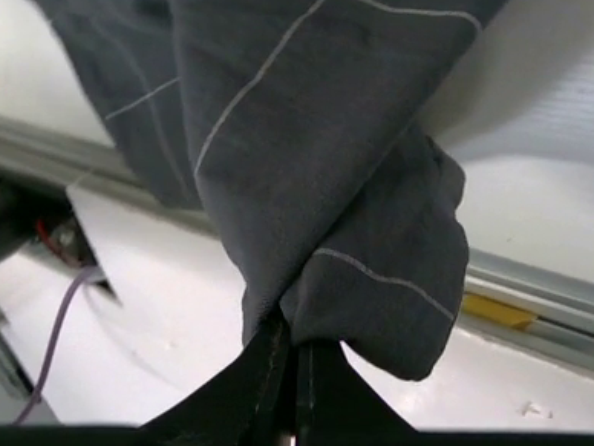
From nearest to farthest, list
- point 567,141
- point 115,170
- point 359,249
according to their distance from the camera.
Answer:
point 359,249 → point 567,141 → point 115,170

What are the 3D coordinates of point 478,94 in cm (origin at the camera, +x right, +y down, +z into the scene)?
(6.6, -4.7, 21.7)

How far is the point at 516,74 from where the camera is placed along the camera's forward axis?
0.666 feet

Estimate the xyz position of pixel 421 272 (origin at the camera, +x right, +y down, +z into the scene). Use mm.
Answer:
(30, 12, 144)

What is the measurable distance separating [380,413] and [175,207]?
1.023ft

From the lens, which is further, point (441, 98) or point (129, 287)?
point (129, 287)

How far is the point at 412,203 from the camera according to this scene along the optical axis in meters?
0.150

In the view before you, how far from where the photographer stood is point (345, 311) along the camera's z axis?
126 millimetres

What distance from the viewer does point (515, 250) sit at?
0.249m

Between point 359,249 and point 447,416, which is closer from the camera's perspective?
point 359,249

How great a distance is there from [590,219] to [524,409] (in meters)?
0.115

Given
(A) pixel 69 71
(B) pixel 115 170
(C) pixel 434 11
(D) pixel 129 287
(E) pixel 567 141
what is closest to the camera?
(C) pixel 434 11

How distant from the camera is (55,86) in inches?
16.28

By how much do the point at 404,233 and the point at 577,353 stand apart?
0.516 ft

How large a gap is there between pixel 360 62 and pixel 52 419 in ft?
3.382

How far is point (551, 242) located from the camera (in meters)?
0.235

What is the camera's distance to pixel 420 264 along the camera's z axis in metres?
0.144

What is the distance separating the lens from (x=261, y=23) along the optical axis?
0.553ft

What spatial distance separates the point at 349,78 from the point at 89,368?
67.3 centimetres

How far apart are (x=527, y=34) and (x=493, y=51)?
0.044 ft

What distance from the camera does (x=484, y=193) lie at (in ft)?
0.795

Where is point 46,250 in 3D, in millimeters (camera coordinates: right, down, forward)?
(-236, 26, 575)
